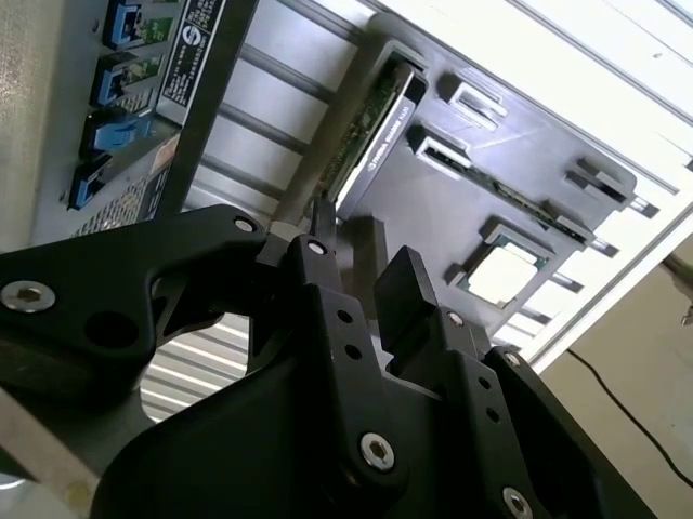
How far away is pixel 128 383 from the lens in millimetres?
65

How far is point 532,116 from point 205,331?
0.316m

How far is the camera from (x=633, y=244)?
1.096ft

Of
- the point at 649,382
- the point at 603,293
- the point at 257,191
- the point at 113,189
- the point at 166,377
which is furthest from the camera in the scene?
the point at 649,382

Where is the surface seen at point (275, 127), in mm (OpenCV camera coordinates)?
(-47, -89, 289)

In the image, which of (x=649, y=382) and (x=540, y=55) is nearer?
(x=540, y=55)

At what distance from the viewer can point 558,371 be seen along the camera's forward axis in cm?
155.1

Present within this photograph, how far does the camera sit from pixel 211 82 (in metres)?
0.258

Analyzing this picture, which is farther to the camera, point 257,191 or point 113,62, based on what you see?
point 257,191

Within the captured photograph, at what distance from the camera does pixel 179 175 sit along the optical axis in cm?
28.7

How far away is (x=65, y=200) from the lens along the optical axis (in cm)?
15.2

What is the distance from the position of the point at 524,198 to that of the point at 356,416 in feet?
0.894

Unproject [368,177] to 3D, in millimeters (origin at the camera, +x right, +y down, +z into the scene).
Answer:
(12, -43, 225)

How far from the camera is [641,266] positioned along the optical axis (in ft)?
1.133

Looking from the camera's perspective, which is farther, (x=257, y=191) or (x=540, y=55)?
(x=257, y=191)

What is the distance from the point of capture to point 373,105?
22.8cm

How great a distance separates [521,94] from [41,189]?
0.268 metres

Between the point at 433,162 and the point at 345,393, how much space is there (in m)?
0.223

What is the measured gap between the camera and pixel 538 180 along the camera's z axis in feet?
0.984

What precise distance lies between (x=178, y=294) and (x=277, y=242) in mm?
31

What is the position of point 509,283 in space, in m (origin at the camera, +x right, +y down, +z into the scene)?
(0.126, 0.019, 0.329)

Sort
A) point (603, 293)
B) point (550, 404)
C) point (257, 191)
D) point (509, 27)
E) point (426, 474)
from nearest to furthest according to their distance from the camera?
point (426, 474) → point (550, 404) → point (509, 27) → point (257, 191) → point (603, 293)

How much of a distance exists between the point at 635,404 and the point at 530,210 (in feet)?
5.932
